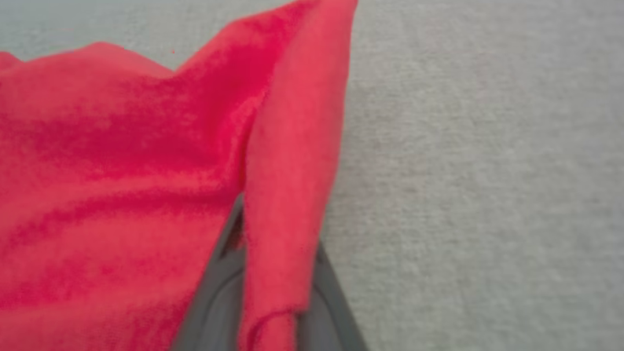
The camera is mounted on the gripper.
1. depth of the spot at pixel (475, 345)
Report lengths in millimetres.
Its depth is about 98 mm.
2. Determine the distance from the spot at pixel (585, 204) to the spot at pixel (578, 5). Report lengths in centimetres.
They're about 13.0 cm apart.
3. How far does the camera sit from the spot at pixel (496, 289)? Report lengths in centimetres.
The depth is 10.7 cm.
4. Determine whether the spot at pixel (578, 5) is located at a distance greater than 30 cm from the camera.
no
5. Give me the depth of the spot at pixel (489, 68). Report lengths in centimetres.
About 16.6 cm from the camera.
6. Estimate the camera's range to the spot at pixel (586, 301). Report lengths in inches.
Estimated at 4.1 in.
